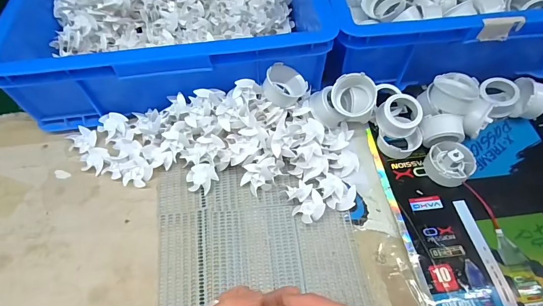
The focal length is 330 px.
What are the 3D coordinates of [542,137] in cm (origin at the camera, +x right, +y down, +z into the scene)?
(36.5, -2.1, 45.0)

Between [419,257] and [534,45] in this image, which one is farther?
[534,45]

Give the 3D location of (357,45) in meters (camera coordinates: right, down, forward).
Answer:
(0.106, -0.132, 0.409)

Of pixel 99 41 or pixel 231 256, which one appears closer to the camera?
pixel 231 256

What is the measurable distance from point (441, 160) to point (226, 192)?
0.271 meters

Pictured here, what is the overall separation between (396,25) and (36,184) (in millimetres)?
500

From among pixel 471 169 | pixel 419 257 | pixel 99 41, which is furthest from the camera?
pixel 99 41

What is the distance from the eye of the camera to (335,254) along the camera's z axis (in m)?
0.372

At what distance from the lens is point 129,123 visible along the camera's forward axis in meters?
0.459

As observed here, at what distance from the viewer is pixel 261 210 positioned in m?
0.401

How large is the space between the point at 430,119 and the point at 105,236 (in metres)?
0.419

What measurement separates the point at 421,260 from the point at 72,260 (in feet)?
1.264

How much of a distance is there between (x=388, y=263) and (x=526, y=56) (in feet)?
1.349

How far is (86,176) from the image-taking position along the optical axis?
431 millimetres

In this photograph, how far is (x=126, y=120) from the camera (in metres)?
0.458

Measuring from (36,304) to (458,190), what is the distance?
1.619 feet

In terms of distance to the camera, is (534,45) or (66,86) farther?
(534,45)

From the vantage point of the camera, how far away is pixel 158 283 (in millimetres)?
358

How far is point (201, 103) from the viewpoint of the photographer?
1.408 feet

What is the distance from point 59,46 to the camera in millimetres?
469

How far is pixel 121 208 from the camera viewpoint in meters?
0.406

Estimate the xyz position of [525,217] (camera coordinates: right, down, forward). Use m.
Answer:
(0.295, 0.075, 0.387)

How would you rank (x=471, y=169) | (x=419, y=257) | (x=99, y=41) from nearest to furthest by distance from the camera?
1. (x=419, y=257)
2. (x=471, y=169)
3. (x=99, y=41)
